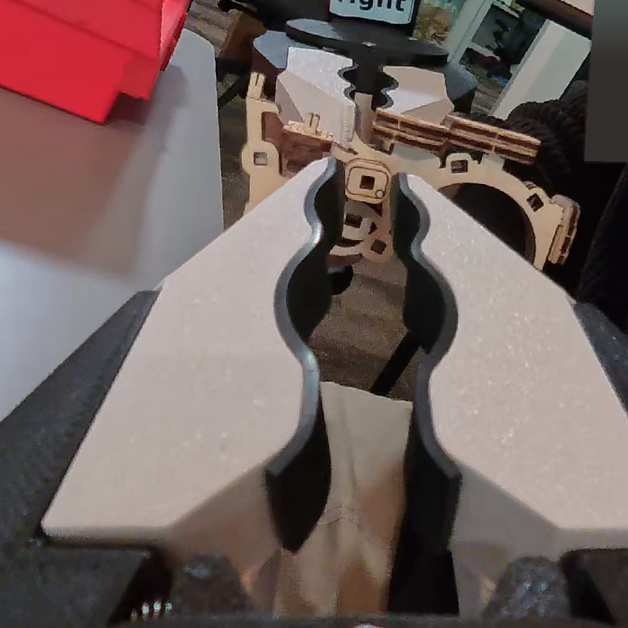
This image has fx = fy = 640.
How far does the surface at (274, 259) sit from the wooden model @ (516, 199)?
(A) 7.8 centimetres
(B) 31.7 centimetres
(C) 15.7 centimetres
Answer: (A)
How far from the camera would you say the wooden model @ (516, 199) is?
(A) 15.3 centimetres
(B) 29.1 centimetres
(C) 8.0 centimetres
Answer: (A)
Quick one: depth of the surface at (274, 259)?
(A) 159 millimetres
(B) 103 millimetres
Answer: (B)
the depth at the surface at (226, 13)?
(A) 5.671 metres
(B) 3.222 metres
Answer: (B)
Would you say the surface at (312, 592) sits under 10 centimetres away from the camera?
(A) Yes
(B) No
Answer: (B)
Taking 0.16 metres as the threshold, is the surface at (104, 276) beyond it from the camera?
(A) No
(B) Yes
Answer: (B)
